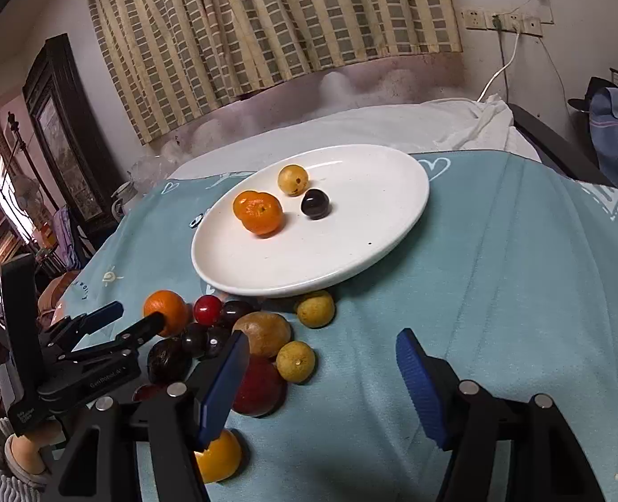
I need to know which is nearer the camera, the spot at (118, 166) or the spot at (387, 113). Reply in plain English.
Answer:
That's the spot at (387, 113).
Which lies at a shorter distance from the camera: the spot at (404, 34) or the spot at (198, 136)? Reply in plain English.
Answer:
The closer one is the spot at (404, 34).
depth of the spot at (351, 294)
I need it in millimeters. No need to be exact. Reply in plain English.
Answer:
206 millimetres from the camera.
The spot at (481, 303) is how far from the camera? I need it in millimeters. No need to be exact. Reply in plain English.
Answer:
149 millimetres.
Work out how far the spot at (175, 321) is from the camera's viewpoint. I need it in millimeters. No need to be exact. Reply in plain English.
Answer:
219 millimetres, roughly.
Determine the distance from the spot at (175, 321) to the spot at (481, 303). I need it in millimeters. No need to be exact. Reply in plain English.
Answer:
Looks like 241 millimetres.
